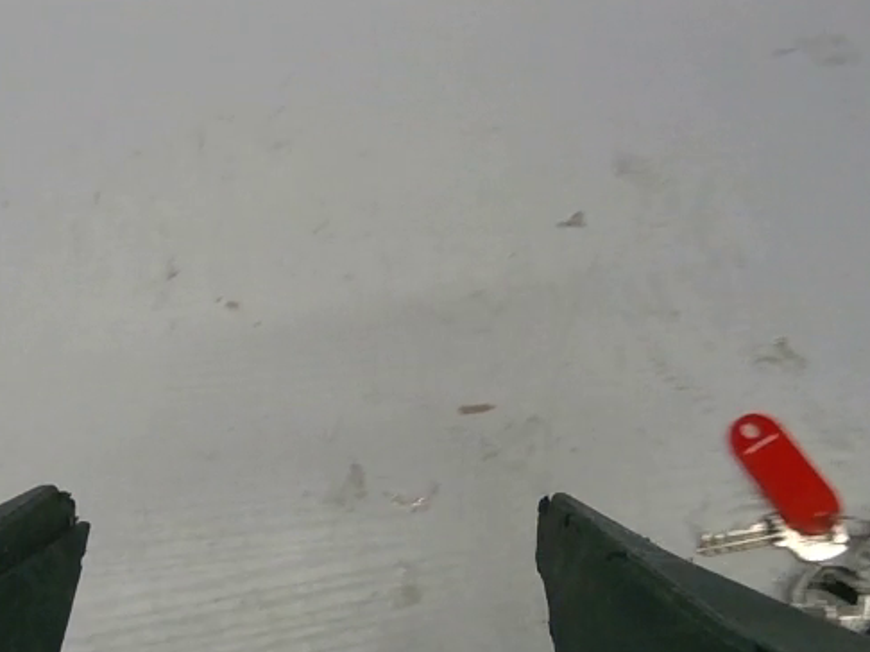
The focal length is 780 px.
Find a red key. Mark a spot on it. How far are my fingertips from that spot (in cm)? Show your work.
Where the fingertips would meet: at (303, 504), depth ≈ 14.9 cm
Red key: at (790, 482), depth ≈ 28.0 cm
Ahead = object depth - fingertip depth = 28.0 - 14.9 = 13.1 cm
Right of the fingertips ≈ 17.2 cm
Down from the fingertips ≈ 0.7 cm
Total distance = √(ahead² + right² + down²) = √(13.1² + 17.2² + 0.7²) = 21.6 cm
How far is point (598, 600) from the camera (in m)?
0.114
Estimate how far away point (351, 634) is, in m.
0.256
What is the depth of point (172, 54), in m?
0.330
